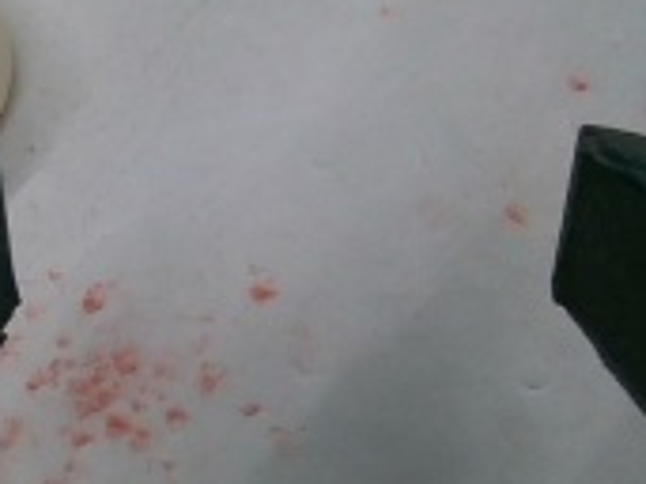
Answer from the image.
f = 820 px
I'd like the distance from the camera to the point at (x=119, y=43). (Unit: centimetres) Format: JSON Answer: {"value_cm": 17.9}
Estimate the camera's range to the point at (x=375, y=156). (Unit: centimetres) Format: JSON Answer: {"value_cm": 15.4}
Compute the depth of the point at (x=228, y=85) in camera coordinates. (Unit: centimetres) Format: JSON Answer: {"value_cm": 16.8}
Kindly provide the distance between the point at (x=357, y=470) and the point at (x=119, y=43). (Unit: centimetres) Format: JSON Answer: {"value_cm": 10.6}
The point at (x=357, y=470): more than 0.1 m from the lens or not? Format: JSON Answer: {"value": true}
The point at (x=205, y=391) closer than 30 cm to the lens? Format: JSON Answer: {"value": true}
